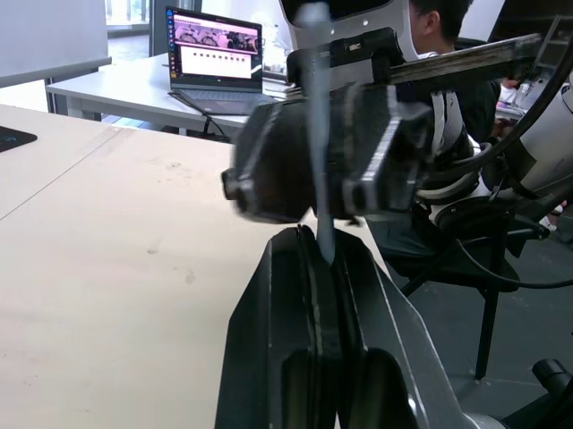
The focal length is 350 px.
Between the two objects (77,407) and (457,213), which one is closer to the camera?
(77,407)

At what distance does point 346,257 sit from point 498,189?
0.938 ft

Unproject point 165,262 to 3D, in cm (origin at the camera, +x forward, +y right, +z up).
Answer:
(33.0, -11.2, -4.5)

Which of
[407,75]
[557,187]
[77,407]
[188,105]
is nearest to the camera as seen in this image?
[407,75]

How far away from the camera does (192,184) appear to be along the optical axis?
1.601ft

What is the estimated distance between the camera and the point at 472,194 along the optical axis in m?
0.306

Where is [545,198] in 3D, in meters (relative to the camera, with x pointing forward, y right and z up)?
(0.295, 0.221, 0.013)

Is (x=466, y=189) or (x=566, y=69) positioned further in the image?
(x=466, y=189)

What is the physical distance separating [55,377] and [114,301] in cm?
7.0

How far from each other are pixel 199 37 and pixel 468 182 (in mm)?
1046

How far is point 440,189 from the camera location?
29.0 centimetres

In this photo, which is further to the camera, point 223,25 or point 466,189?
point 223,25

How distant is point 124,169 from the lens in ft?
1.600

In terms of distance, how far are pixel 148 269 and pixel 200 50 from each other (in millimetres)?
990

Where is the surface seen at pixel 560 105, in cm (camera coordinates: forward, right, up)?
(25.6, 20.3, 8.0)

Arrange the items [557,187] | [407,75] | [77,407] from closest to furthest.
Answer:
1. [407,75]
2. [77,407]
3. [557,187]

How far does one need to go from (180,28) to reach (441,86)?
1125 millimetres

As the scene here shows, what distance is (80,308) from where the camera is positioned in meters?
0.264

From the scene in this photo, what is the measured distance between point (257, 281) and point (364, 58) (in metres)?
0.091

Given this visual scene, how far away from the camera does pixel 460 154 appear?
0.241 meters

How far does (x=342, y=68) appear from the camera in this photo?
0.126 metres

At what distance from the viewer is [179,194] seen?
0.454 m

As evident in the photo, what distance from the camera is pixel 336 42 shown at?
0.424 feet
